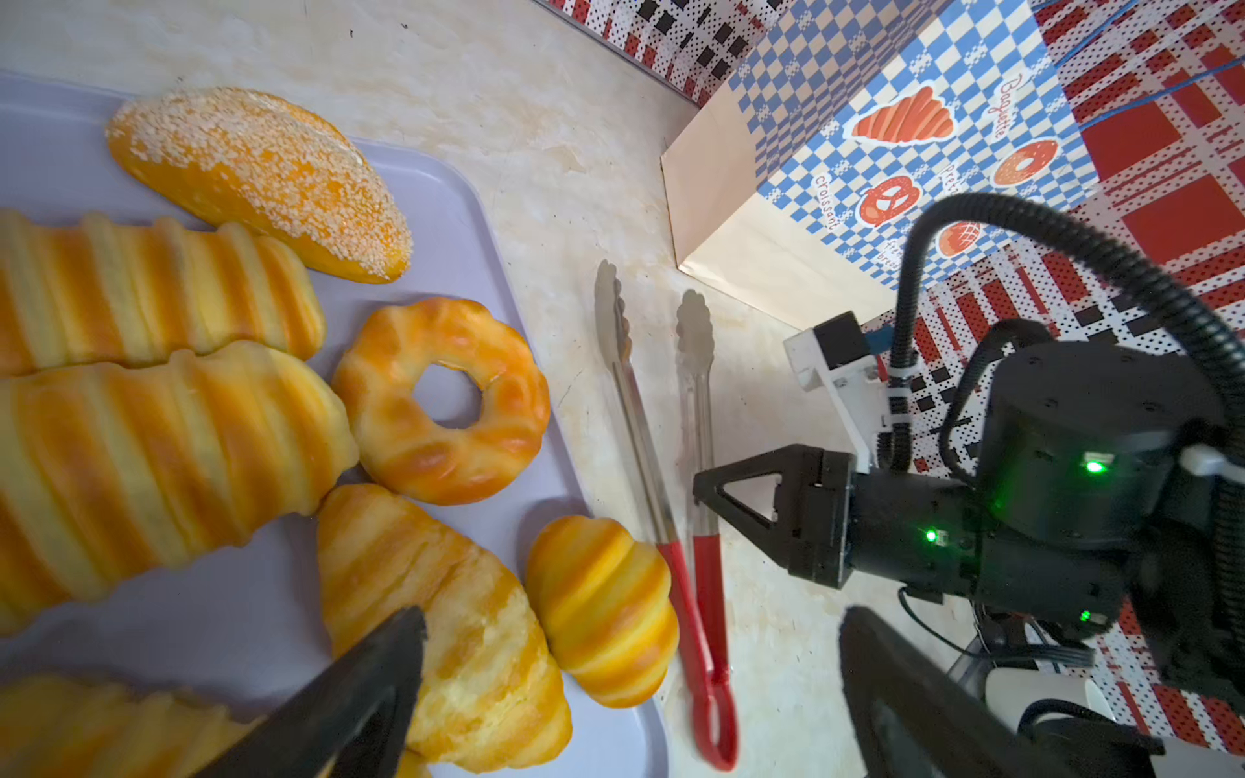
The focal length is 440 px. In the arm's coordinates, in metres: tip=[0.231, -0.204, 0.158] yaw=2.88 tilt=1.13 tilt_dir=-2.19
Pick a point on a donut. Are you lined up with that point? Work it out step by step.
Donut: pixel (443, 465)
Going straight down, the gripper lands at: (466, 651)
Gap right in the picture ≈ -0.017 m
Gap up in the picture ≈ 0.069 m
Picture right, in the arm's axes = (cos(yaw), sin(yaw)) = (cos(2.88), sin(2.88)) = (-0.966, 0.259)
Picture up, in the arm's axes = (-sin(yaw), cos(yaw)) = (-0.259, -0.966)
Move = gap right × picture right + gap up × picture up = -0.017 × (-0.966, 0.259) + 0.069 × (-0.259, -0.966) = (-0.001, -0.071) m
Target = tip + move = (0.231, -0.204) + (-0.001, -0.071) = (0.230, -0.275) m
Distance to move = √((-0.001)² + (-0.071)²) = 0.071 m
Lined up (within 0.02 m)? 0.071 ≥ 0.02, so no
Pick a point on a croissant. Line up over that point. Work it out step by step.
Croissant: pixel (395, 560)
Going straight down, the gripper lands at: (466, 651)
Gap right in the picture ≈ -0.029 m
Gap up in the picture ≈ 0.028 m
Picture right, in the arm's axes = (cos(yaw), sin(yaw)) = (cos(2.88), sin(2.88)) = (-0.966, 0.259)
Picture up, in the arm's axes = (-sin(yaw), cos(yaw)) = (-0.259, -0.966)
Move = gap right × picture right + gap up × picture up = -0.029 × (-0.966, 0.259) + 0.028 × (-0.259, -0.966) = (0.021, -0.035) m
Target = tip + move = (0.231, -0.204) + (0.021, -0.035) = (0.252, -0.239) m
Distance to move = √(0.021² + (-0.035)²) = 0.041 m
Lined up before the move (within 0.02 m)? 0.041 ≥ 0.02, so no
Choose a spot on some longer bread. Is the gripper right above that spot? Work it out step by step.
Longer bread: pixel (153, 463)
Going straight down, the gripper lands at: (466, 651)
Gap right in the picture ≈ -0.102 m
Gap up in the picture ≈ 0.043 m
Picture right, in the arm's axes = (cos(yaw), sin(yaw)) = (cos(2.88), sin(2.88)) = (-0.966, 0.259)
Picture up, in the arm's axes = (-sin(yaw), cos(yaw)) = (-0.259, -0.966)
Move = gap right × picture right + gap up × picture up = -0.102 × (-0.966, 0.259) + 0.043 × (-0.259, -0.966) = (0.087, -0.068) m
Target = tip + move = (0.231, -0.204) + (0.087, -0.068) = (0.318, -0.272) m
Distance to move = √(0.087² + (-0.068)²) = 0.110 m
Lined up (within 0.02 m)? 0.110 ≥ 0.02, so no
